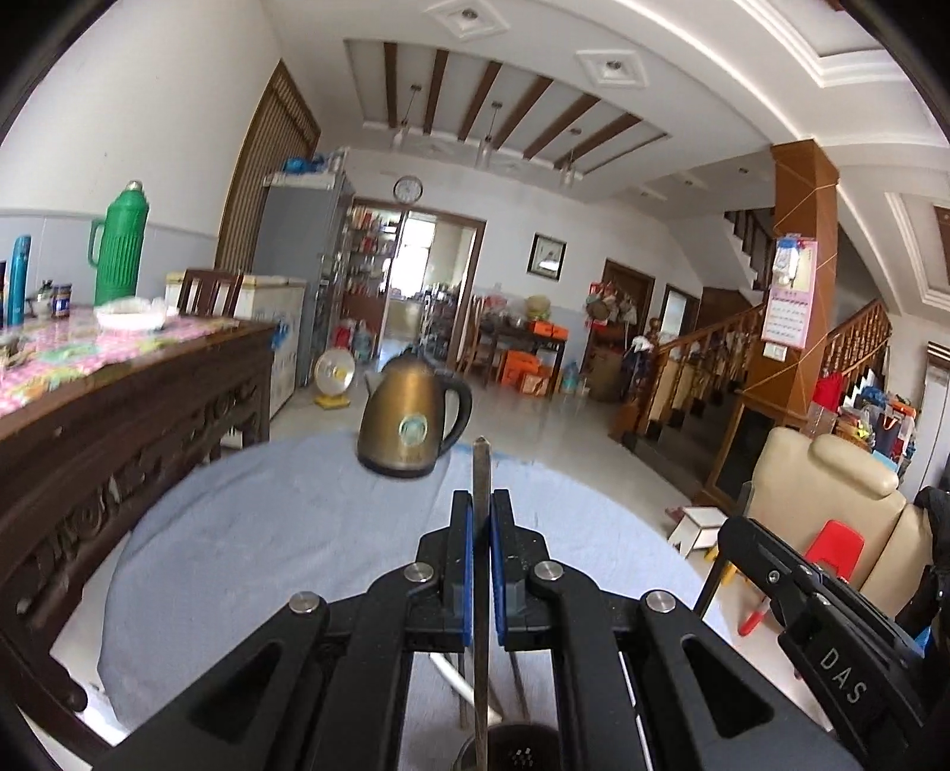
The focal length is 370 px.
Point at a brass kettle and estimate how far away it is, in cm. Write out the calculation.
Pixel: (401, 440)
Endpoints: (374, 471), (435, 370)
Apparent size = sqrt((435 - 374)^2 + (471 - 370)^2) = 118 px
Real size ≈ 21.5 cm
Depth = focal length * real size / apparent size = 370 * 21.5 / 118 = 67.4 cm
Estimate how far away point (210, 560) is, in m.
0.325
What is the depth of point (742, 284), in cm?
422.4
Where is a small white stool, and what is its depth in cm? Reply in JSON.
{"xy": [697, 531], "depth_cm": 148.6}
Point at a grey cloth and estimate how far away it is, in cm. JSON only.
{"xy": [275, 520], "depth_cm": 44.1}
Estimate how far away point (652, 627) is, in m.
0.057
